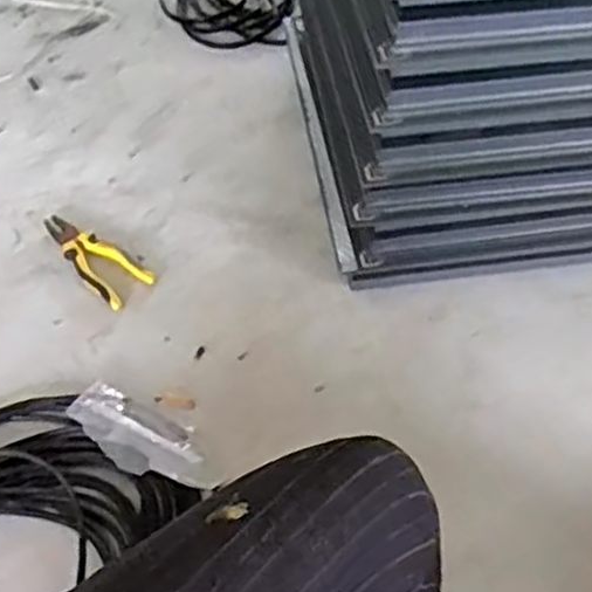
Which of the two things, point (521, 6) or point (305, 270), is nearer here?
point (521, 6)

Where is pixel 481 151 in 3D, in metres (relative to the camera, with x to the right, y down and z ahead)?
(0.218, -0.169, 0.971)

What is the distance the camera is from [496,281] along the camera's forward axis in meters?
1.13

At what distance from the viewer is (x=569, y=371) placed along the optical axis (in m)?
1.04

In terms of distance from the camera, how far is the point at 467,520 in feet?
3.06

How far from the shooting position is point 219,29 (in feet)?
4.74

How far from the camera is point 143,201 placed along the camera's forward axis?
48.53 inches

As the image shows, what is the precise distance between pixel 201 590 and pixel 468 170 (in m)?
0.71

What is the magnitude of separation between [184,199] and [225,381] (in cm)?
31.6

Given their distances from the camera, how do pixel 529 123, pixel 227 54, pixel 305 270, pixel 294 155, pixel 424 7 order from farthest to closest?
pixel 227 54 → pixel 294 155 → pixel 305 270 → pixel 529 123 → pixel 424 7

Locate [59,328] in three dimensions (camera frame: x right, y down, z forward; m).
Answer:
(-0.306, 0.043, 1.099)

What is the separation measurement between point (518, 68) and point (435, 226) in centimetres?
24.1

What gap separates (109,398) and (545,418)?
20.99 inches

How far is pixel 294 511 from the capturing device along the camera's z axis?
42.3cm

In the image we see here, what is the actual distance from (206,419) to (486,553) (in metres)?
0.37

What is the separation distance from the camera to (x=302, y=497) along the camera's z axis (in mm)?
429

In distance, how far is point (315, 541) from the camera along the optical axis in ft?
1.35

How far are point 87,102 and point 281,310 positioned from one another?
0.50 m

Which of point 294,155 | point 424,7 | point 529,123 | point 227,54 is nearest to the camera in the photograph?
point 424,7

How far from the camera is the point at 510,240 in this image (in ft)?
3.63

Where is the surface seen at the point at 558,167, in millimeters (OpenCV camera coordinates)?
(325, -158, 1020)

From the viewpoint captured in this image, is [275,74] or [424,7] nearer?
[424,7]

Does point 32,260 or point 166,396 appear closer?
point 166,396
